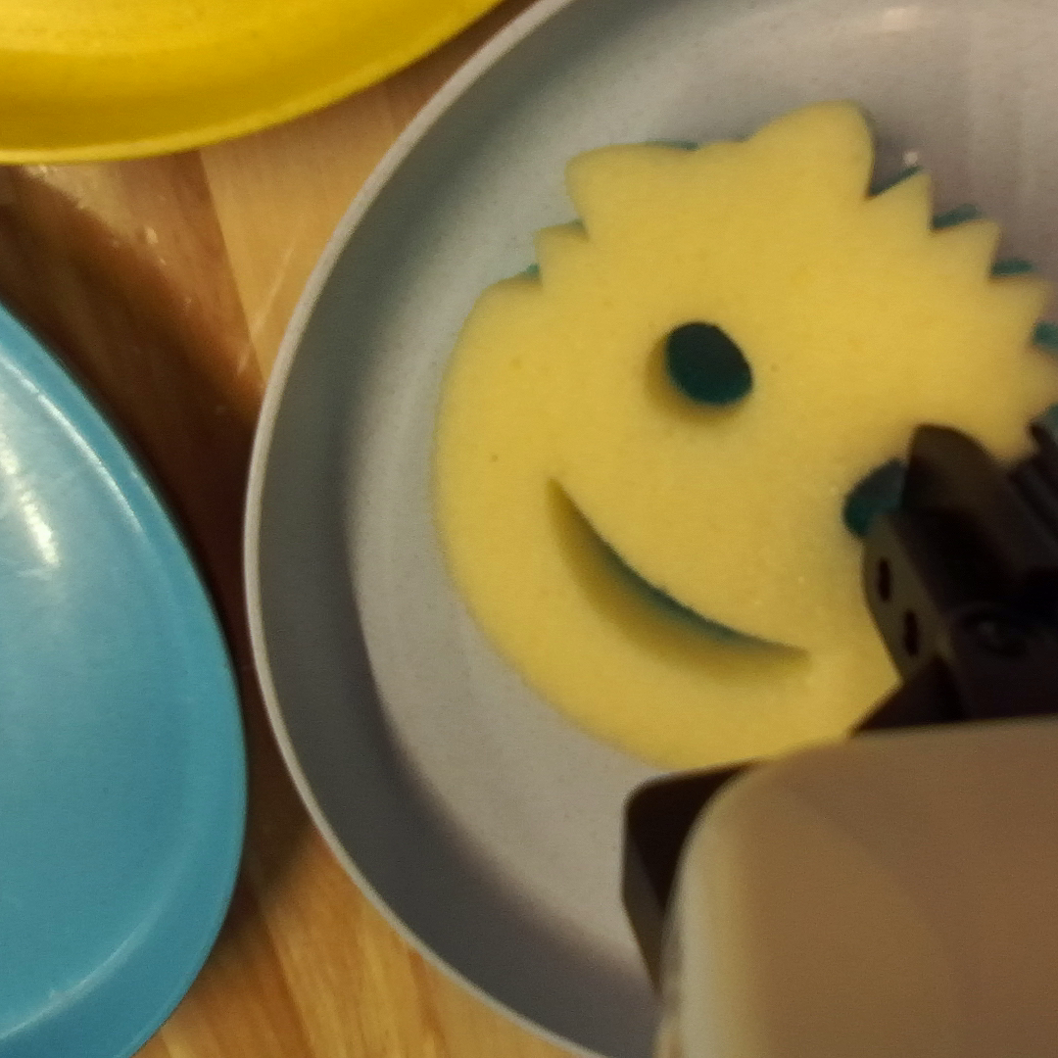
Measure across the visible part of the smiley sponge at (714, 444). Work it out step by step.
Actual span ≈ 9.2 cm
Endpoints: (556, 706), (868, 192)
Apparent span = sqrt((868 - 556)^2 + (706 - 192)^2) = 601 px
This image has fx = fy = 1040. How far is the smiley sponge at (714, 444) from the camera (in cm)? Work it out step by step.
Distance from the camera = focal length * actual span / apparent span = 1040 * 9.2 / 601 = 15.9 cm
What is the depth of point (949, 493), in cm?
13.7
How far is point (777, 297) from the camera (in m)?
0.148
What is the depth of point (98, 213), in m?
0.188
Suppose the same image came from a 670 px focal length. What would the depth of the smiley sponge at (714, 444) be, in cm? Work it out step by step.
Distance from the camera = focal length * actual span / apparent span = 670 * 9.2 / 601 = 10.3 cm
